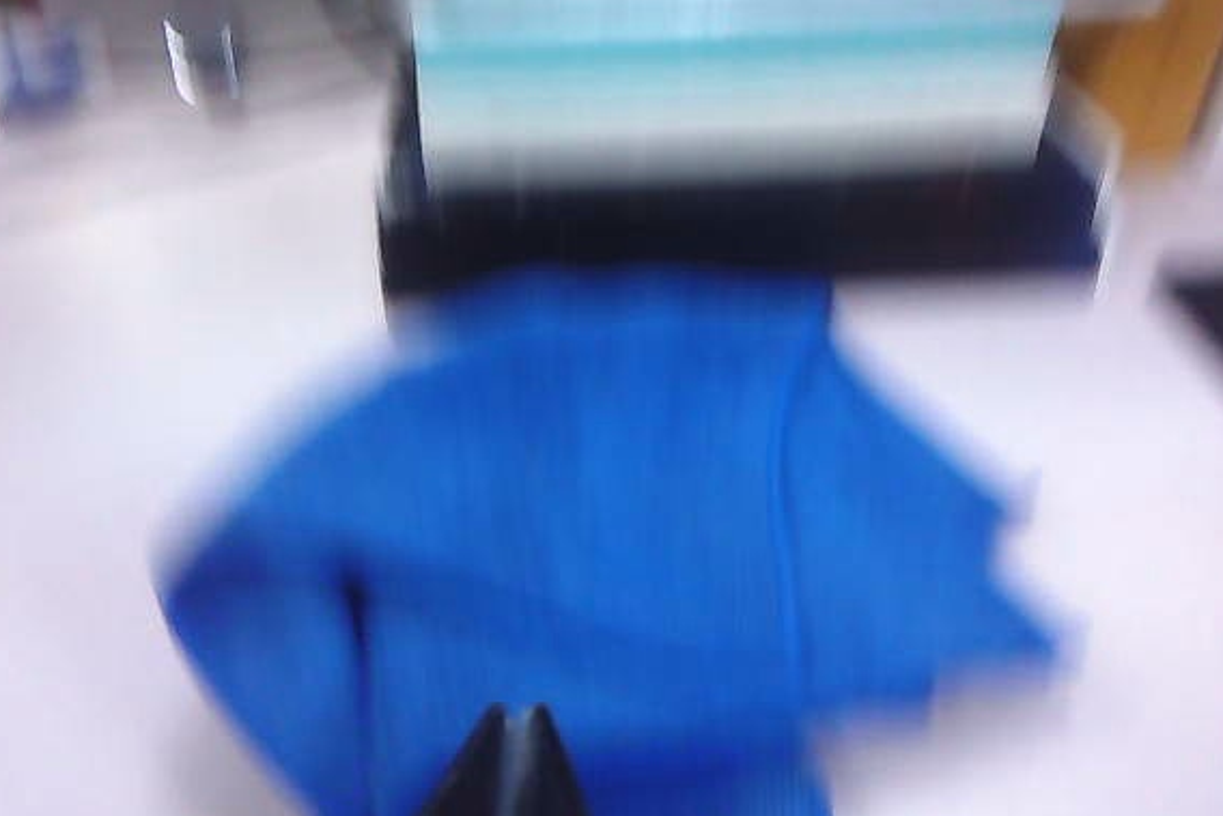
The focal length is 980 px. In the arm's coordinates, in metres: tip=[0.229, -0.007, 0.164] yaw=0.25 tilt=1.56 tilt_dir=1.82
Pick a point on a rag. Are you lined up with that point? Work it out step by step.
Rag: at (638, 535)
Spot straight below the gripper: below the picture
Gap right in the picture ≈ 0.009 m
Gap up in the picture ≈ 0.153 m
Picture right, in the arm's axes = (cos(yaw), sin(yaw)) = (cos(0.25), sin(0.25)) = (0.969, 0.247)
Picture up, in the arm's axes = (-sin(yaw), cos(yaw)) = (-0.247, 0.969)
Move = gap right × picture right + gap up × picture up = 0.009 × (0.969, 0.247) + 0.153 × (-0.247, 0.969) = (-0.029, 0.150) m
Goal = tip + move = (0.229, -0.007) + (-0.029, 0.150) = (0.200, 0.143) m
Length of the move = √((-0.029)² + 0.150²) = 0.153 m
Lined up (within 0.02 m)? 0.153 ≥ 0.02, so no
